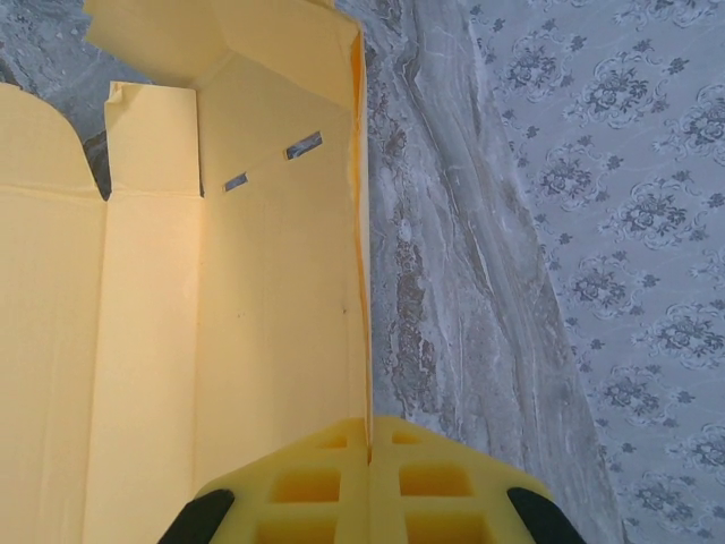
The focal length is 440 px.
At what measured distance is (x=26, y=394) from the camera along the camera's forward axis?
0.521ft

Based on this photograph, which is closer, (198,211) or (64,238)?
(64,238)

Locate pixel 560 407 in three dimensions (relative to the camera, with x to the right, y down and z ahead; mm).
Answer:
(187, 128, 418)

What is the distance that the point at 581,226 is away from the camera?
444mm

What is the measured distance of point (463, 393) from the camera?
33.1cm

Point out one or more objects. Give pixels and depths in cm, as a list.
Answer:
- upright side wall (282,283): 16.2 cm

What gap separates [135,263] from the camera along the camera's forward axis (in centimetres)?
18.7

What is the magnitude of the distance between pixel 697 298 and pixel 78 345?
464 mm

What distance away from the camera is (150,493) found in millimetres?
177

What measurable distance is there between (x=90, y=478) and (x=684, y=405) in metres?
0.483

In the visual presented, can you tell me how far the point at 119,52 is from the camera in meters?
0.195

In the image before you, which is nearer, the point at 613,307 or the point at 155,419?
the point at 155,419

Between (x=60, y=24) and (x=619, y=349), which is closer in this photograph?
(x=60, y=24)

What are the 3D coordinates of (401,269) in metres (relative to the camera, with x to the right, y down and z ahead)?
(0.026, -0.002, 0.312)

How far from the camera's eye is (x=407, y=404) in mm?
291

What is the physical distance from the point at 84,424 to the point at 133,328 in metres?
0.040

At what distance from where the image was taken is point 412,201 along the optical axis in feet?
1.098

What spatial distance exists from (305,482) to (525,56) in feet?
1.576
